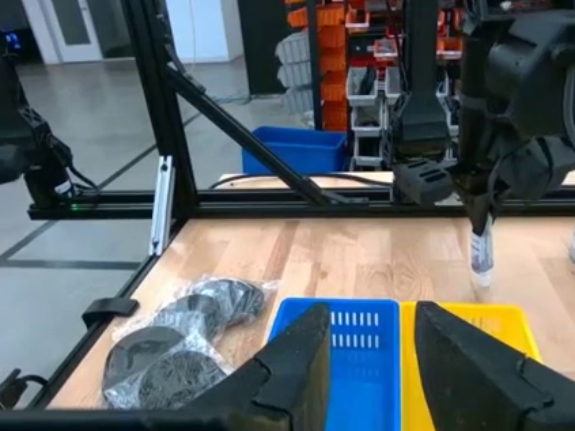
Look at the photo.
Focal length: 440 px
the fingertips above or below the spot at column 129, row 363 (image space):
above
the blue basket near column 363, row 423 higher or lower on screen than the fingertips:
lower
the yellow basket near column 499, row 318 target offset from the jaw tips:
right by 0.146 metres, down by 0.150 metres, forward by 0.258 metres
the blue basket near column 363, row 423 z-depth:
0.370 metres
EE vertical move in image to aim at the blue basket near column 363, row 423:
down
